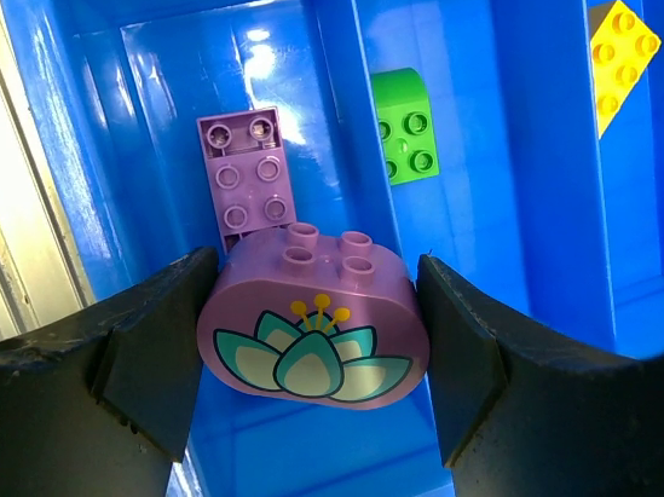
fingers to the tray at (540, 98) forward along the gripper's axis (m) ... 0.080
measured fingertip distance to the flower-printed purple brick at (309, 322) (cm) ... 3.6
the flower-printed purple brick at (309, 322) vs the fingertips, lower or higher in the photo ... lower
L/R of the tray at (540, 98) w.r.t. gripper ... right
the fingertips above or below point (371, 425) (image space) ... above
